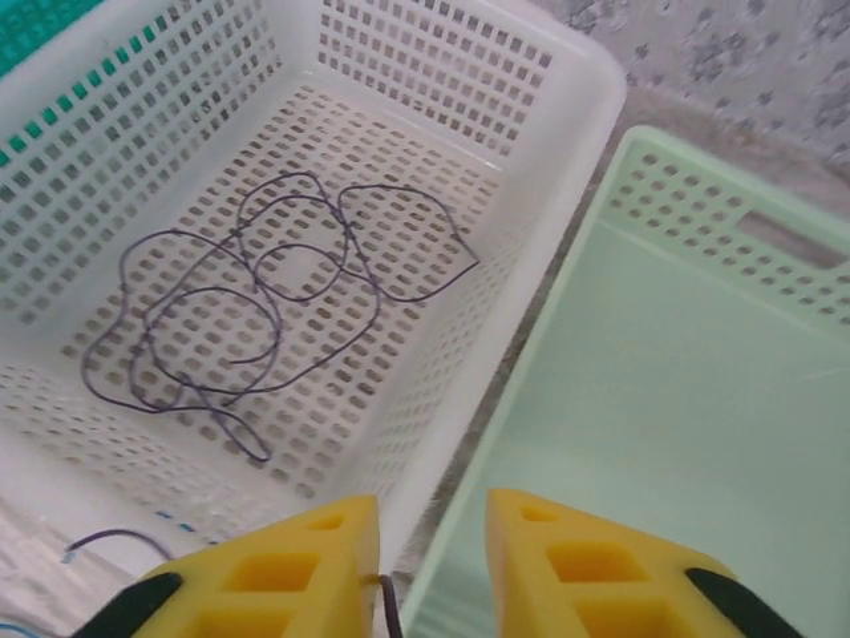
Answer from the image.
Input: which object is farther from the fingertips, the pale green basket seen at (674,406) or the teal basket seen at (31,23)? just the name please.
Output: The teal basket.
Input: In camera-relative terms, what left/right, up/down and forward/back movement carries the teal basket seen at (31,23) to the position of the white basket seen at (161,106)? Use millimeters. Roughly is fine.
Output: 55 millimetres to the right, 33 millimetres down and 30 millimetres forward.
